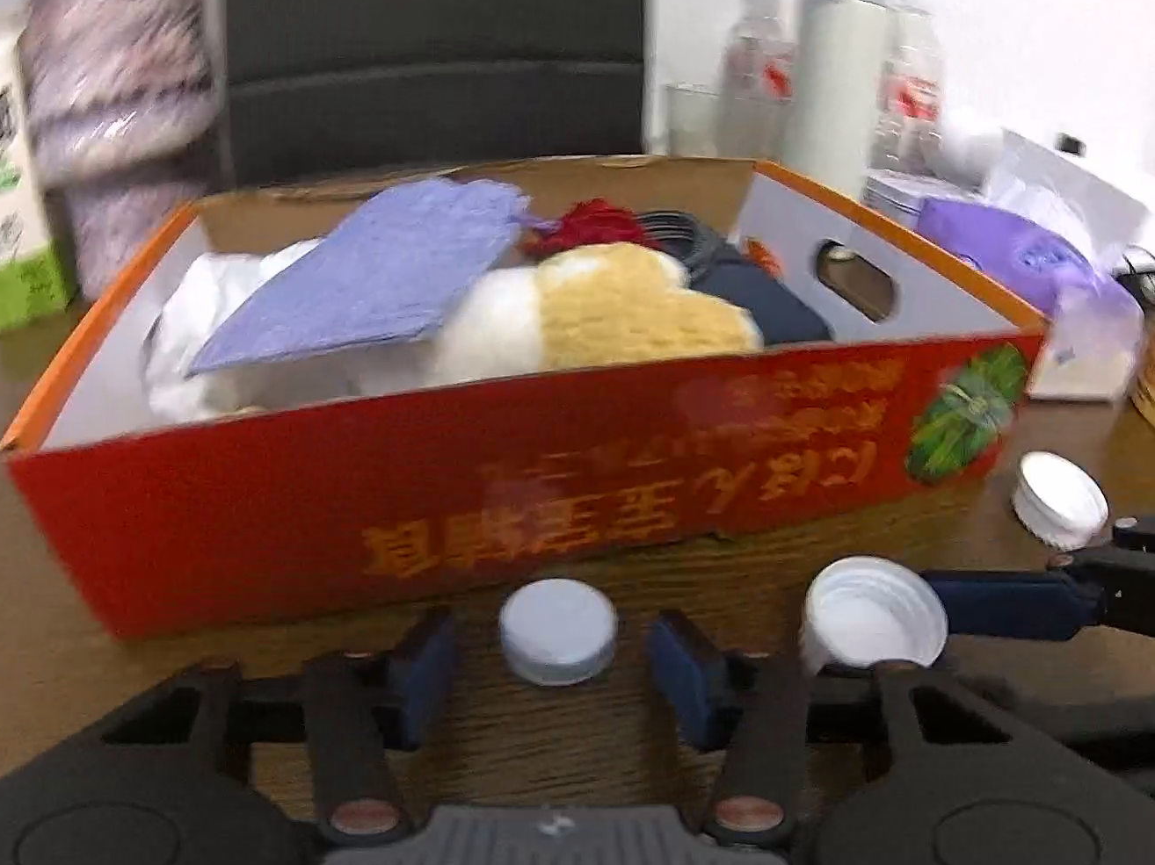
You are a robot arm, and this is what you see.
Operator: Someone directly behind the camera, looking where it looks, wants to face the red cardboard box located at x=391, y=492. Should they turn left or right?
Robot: Left.
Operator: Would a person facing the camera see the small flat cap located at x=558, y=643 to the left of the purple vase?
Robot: Yes.
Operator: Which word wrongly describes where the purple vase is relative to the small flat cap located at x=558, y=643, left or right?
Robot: Right.
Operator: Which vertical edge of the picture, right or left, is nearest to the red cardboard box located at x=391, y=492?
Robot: Left.
